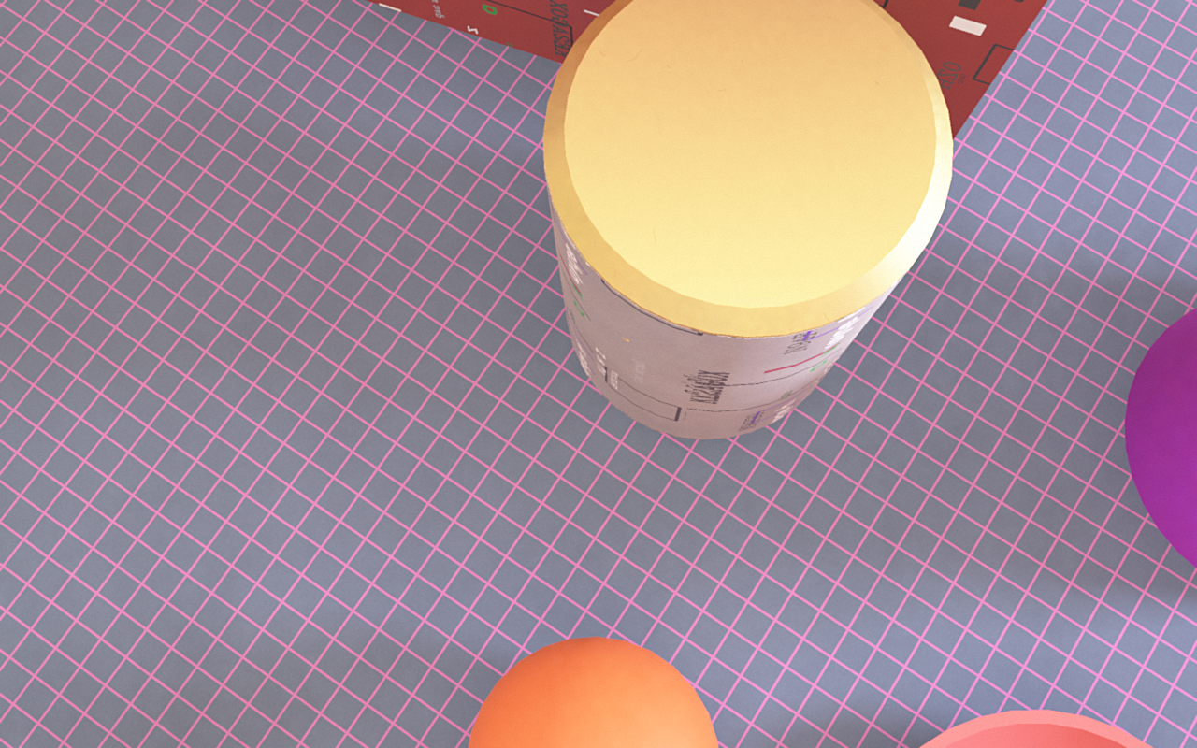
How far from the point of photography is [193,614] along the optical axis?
288mm

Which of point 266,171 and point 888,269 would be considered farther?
point 266,171

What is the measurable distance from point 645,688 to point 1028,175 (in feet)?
0.596

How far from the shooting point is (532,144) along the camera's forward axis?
1.039 feet

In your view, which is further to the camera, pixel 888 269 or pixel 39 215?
pixel 39 215

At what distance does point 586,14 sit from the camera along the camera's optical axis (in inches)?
11.46

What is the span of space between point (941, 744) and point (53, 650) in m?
0.222

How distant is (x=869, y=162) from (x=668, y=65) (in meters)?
0.040

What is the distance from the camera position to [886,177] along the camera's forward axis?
195mm

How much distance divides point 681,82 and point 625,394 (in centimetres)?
9.1

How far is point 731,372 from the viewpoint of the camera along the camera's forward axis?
218 millimetres

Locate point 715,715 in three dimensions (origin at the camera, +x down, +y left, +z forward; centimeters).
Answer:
(8.6, -3.0, 28.0)

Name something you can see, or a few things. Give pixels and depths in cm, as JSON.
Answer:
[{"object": "can", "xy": [736, 198], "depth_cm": 19.5}]

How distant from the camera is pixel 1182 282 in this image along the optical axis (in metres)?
0.304

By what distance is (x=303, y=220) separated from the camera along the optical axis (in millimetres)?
312

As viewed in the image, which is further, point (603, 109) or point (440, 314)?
point (440, 314)

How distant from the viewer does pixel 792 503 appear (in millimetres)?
292

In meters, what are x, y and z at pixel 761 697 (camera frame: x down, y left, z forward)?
(0.081, -0.041, 0.281)
